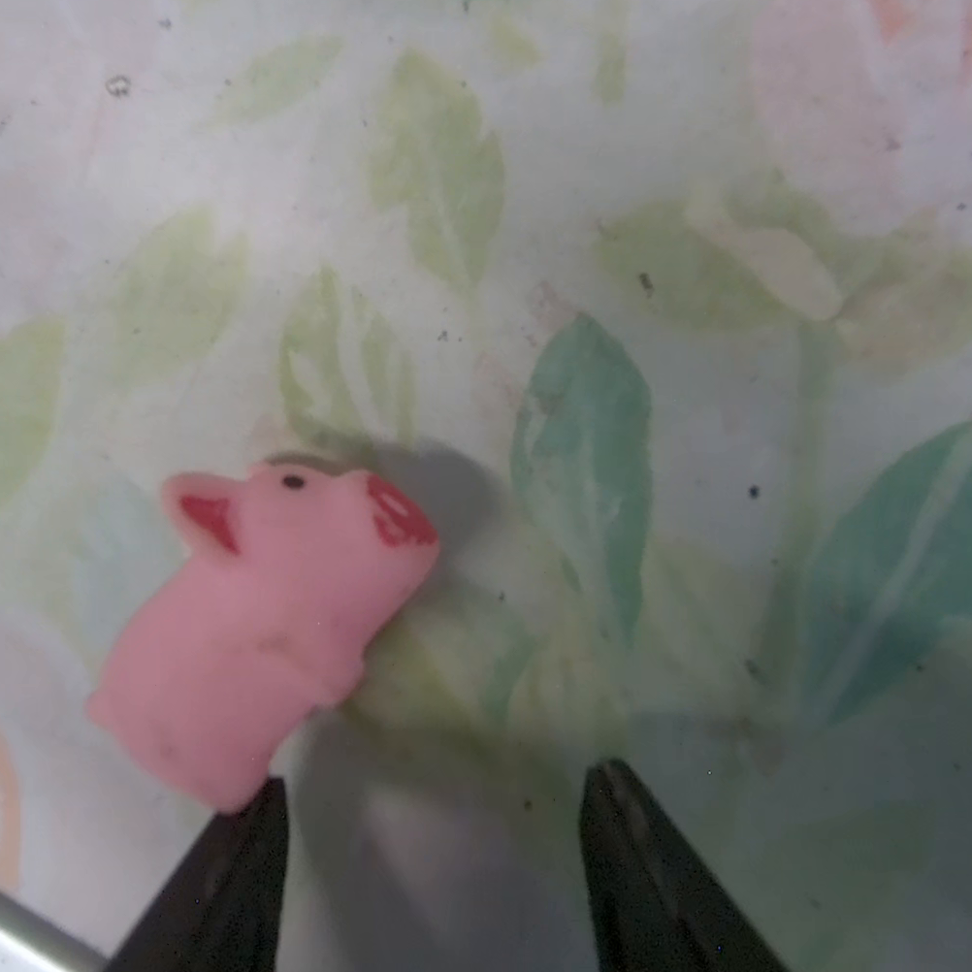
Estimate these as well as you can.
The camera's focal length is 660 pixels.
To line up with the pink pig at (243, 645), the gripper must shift left.
